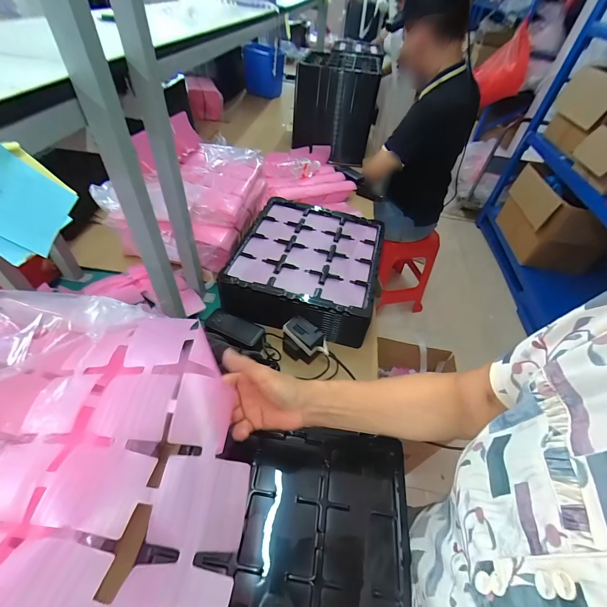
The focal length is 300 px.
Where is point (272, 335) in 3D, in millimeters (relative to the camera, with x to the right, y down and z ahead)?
(-67, 69, 653)

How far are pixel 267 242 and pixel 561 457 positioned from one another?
0.662m

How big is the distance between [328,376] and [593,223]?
1557 millimetres

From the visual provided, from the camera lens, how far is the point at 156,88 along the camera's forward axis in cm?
44.9

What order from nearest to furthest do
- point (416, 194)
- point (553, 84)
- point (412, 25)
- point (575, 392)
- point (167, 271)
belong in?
point (575, 392), point (167, 271), point (412, 25), point (416, 194), point (553, 84)

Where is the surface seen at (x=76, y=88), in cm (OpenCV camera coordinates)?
(-24.9, -23.6, 33.4)

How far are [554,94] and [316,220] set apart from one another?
1702 millimetres

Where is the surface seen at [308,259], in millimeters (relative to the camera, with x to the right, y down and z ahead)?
(11, -103, 719)

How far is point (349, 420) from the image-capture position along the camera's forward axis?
389mm

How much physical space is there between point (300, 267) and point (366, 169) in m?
0.637

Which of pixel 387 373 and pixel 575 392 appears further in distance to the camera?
pixel 387 373

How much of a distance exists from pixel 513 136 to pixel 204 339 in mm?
2406

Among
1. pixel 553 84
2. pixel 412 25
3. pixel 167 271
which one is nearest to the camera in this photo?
pixel 167 271

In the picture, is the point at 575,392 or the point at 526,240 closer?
the point at 575,392

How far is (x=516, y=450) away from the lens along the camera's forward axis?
237 millimetres

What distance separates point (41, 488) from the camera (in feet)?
0.968

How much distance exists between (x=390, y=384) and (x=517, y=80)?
99.12 inches

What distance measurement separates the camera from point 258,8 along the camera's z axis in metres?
1.130

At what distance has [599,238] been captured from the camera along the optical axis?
4.558 feet

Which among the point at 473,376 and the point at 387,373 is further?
the point at 387,373

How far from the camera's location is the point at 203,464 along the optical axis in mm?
316

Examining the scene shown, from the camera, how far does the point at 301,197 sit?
103.4cm

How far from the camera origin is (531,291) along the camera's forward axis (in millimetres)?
1694
